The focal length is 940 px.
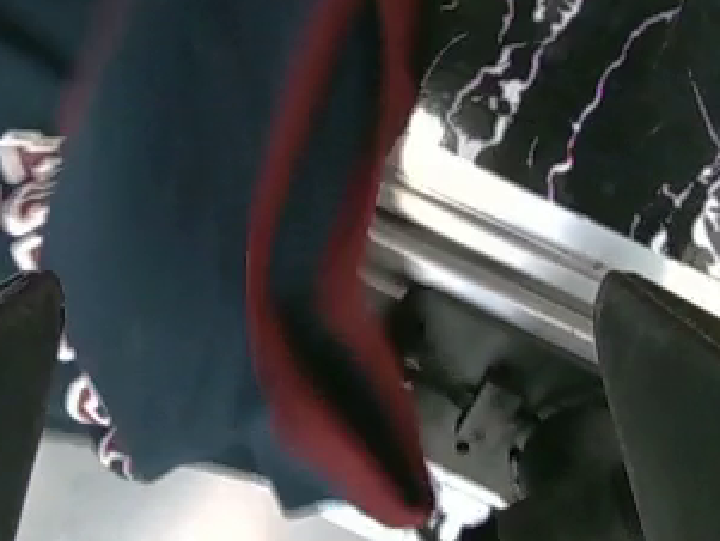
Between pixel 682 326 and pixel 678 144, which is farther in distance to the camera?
pixel 678 144

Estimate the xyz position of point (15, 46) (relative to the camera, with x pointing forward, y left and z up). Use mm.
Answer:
(320, 121, 79)

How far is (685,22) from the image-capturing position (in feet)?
1.149

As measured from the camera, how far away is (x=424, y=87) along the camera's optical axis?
369 millimetres

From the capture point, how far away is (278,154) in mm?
312

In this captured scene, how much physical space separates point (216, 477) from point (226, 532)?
0.092ft

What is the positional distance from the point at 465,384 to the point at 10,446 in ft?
0.940

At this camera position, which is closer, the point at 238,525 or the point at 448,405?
the point at 448,405

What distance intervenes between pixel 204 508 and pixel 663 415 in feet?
1.145

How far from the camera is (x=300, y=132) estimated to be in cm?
31.5

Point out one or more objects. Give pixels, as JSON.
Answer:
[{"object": "strap", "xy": [206, 187]}]

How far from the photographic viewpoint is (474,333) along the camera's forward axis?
1.284 feet

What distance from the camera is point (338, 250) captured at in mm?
330

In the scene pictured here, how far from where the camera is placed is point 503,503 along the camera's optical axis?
41.3cm

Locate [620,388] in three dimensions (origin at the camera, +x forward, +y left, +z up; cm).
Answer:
(14.1, -3.8, -1.7)

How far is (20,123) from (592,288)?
0.765 feet

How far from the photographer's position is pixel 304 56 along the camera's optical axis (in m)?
0.313
